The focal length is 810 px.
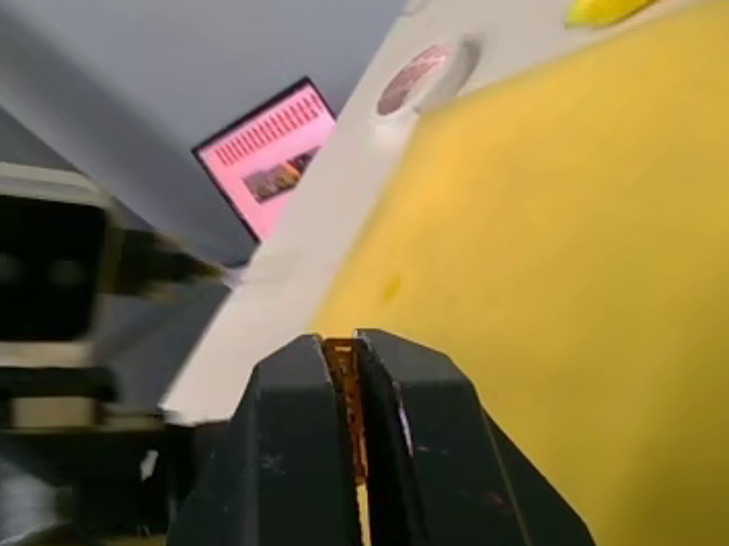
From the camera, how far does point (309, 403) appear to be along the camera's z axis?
0.242ft

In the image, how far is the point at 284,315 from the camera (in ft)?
1.978

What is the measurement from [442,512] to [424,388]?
0.015 m

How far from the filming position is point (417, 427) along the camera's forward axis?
0.238 ft

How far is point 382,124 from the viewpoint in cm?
68.3

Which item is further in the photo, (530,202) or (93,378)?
(530,202)

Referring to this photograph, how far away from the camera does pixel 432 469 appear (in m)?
0.069

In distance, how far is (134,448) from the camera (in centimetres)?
19.4

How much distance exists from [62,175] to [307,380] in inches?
6.47

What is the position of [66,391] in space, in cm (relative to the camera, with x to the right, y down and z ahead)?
(-7.6, 3.0, 19.8)

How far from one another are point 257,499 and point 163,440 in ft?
0.482

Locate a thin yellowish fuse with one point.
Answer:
[352, 399]

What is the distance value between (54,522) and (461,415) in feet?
0.357

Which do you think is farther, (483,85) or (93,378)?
(483,85)

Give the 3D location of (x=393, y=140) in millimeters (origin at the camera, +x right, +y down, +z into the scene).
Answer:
(22, -108, 672)

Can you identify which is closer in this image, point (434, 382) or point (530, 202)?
point (434, 382)

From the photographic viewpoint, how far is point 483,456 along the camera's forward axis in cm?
7.1

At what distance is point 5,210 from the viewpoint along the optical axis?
0.647ft
